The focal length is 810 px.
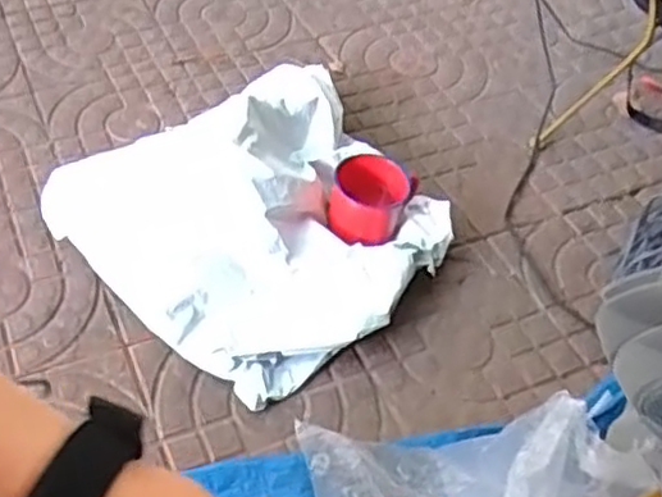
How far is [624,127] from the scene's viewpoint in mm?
1335

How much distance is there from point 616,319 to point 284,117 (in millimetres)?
624

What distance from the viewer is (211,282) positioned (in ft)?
3.22

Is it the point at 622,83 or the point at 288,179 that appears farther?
the point at 622,83

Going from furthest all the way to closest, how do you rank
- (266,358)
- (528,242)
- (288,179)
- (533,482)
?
(528,242) > (288,179) > (266,358) > (533,482)

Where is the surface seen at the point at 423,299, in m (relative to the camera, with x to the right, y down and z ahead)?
(0.109, 0.059, 1.052)

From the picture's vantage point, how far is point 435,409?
3.125 ft

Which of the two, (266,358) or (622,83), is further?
(622,83)

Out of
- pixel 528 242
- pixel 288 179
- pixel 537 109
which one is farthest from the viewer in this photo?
pixel 537 109

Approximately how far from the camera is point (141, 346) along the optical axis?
0.94m

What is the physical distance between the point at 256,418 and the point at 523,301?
1.258 feet

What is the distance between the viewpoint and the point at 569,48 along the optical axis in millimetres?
1478

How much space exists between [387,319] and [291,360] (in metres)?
0.12

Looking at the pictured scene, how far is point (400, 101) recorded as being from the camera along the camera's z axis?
131.3 cm

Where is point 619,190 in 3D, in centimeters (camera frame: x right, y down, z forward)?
(40.6, -9.0, 123.6)

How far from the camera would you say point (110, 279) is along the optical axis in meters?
0.98

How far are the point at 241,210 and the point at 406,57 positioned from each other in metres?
0.55

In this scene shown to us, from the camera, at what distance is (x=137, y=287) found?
971 millimetres

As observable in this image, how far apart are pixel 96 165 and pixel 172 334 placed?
9.53 inches

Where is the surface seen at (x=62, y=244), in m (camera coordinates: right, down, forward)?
(-0.341, -0.006, 0.995)

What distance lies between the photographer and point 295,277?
987 millimetres

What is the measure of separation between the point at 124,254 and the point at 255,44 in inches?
21.76

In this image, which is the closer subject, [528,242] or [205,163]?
[205,163]
